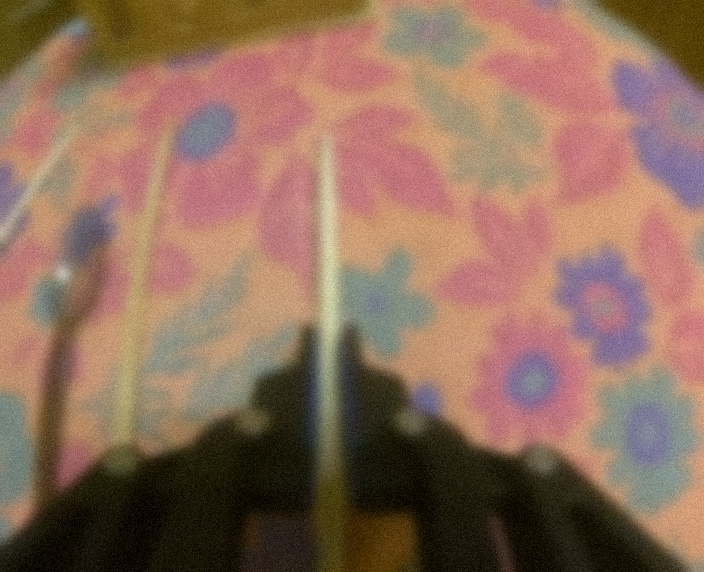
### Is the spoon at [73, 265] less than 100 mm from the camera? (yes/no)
no

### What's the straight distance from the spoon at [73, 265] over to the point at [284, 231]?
97 mm

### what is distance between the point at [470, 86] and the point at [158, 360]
178 mm

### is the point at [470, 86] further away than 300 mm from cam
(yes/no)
no

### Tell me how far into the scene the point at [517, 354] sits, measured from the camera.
126 mm

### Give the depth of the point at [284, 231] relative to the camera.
152 mm

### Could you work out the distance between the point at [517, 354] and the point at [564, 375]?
18 mm

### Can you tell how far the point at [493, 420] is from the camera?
118 mm

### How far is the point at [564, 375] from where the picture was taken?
121 mm

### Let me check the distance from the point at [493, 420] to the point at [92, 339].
145 mm

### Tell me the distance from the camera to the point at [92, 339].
139 mm

